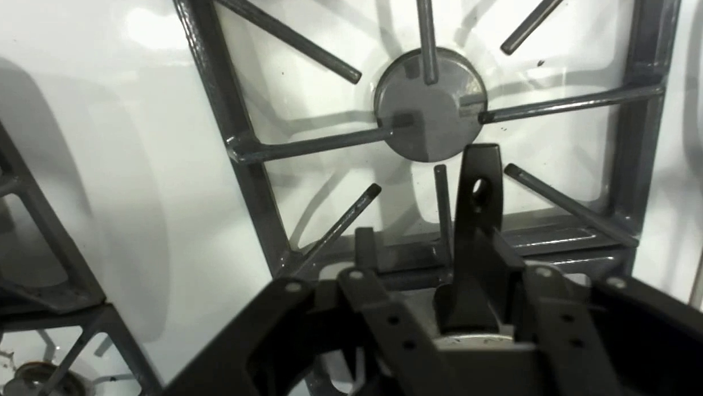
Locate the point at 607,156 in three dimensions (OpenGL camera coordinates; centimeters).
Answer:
(17.3, 2.8, -28.3)

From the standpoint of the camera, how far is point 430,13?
0.21 meters

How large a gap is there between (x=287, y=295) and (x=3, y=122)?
27.8cm

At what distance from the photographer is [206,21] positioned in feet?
0.78

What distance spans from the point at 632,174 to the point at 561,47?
0.308 ft

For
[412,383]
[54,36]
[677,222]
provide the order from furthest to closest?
[677,222]
[54,36]
[412,383]

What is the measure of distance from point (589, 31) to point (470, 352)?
9.29 inches

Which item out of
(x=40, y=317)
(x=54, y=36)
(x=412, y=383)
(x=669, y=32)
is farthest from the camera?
(x=40, y=317)

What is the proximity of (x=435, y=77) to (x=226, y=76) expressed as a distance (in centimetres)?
12.5

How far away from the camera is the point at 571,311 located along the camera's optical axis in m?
0.10

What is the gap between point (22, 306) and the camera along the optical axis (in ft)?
1.12

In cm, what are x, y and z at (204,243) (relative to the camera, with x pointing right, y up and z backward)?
(-11.1, -3.4, -31.5)

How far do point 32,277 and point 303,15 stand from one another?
0.987 feet

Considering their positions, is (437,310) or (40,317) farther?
(40,317)

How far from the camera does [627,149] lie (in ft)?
0.88

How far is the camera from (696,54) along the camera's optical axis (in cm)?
23.6

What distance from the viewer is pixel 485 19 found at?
0.834ft

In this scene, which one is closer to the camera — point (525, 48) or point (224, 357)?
point (224, 357)

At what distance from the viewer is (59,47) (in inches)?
9.86

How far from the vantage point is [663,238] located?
0.29 meters

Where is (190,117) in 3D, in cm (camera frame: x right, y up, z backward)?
(-10.3, 5.1, -26.9)

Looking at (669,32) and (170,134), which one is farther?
(170,134)

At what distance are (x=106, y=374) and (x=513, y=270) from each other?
44.3cm
